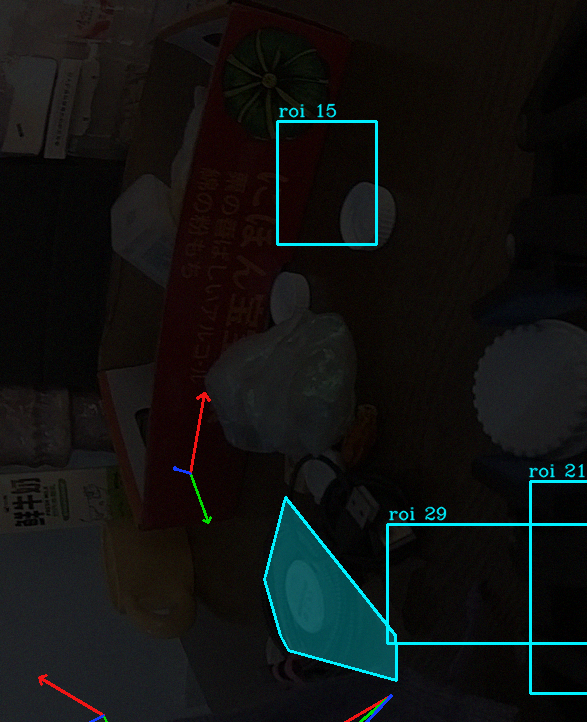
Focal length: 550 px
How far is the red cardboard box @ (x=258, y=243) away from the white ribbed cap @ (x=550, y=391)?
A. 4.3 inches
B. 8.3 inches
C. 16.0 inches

B

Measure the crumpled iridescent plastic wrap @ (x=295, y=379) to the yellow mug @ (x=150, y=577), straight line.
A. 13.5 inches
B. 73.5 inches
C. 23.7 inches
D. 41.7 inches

A

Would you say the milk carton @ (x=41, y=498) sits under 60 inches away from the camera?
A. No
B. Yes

B

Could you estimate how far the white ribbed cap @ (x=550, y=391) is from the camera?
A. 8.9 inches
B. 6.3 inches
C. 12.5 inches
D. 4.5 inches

D

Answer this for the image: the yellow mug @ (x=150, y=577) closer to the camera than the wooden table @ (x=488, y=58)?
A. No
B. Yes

A

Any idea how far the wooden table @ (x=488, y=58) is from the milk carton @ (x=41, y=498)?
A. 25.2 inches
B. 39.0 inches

A

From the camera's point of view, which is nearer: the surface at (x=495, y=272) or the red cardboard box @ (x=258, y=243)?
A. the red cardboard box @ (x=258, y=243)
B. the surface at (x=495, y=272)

B

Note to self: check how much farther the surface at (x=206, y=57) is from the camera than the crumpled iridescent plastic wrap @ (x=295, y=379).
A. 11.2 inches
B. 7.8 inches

B

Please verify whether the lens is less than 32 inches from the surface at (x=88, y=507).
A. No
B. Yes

B

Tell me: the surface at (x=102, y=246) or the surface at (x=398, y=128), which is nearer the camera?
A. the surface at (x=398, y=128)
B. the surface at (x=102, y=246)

A

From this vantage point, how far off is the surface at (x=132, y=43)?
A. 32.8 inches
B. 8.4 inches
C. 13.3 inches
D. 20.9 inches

D

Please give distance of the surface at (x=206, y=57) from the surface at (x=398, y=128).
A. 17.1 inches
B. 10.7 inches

B

